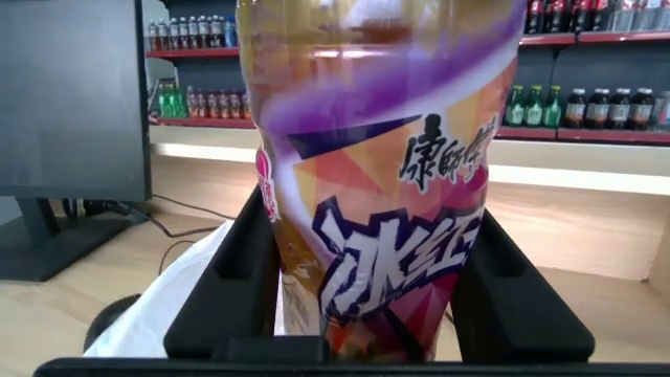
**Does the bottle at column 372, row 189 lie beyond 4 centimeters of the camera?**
Yes

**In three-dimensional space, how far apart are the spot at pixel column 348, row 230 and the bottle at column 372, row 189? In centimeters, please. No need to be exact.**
1 centimeter

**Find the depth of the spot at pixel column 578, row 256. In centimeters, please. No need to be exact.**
47 centimeters

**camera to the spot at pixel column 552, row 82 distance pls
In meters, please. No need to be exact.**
1.52 meters

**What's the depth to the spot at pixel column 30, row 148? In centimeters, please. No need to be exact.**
51 centimeters

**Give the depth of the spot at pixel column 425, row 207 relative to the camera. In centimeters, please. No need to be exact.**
7 centimeters

